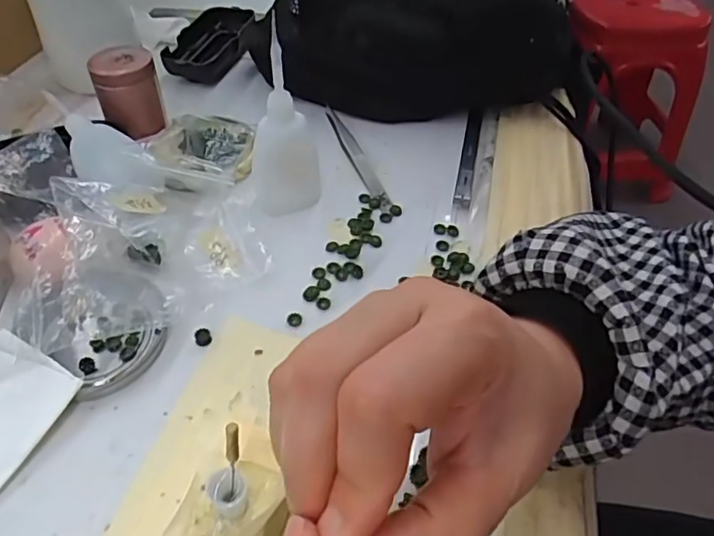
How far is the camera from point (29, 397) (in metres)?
0.27

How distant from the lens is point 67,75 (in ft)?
1.55

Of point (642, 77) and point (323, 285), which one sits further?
point (642, 77)

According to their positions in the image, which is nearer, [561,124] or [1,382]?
[1,382]

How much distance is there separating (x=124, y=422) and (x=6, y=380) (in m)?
0.06

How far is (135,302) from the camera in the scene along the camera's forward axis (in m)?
0.32

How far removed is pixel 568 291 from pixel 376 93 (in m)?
0.27

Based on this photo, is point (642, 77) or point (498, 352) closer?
point (498, 352)

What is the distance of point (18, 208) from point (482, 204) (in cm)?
29.7

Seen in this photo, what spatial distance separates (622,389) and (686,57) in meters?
1.46

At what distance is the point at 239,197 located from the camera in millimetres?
378

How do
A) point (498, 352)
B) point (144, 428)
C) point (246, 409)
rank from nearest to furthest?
point (498, 352), point (246, 409), point (144, 428)

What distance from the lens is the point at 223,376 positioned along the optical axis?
0.30 meters

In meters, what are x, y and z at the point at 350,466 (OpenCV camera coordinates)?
(-0.002, 0.048, 0.143)

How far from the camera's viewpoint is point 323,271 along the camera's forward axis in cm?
34.3

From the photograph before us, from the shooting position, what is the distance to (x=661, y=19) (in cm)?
131.4

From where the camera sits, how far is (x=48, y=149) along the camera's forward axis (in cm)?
36.6

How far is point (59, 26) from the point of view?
438 millimetres

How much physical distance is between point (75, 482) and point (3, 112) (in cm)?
34.4

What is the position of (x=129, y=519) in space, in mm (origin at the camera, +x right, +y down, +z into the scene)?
(-97, 107, 250)

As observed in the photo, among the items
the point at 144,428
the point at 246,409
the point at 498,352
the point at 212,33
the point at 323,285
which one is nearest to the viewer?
the point at 498,352

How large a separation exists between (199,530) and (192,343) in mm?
110

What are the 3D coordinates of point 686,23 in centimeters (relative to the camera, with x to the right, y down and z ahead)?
(75.9, -56.4, 131.7)
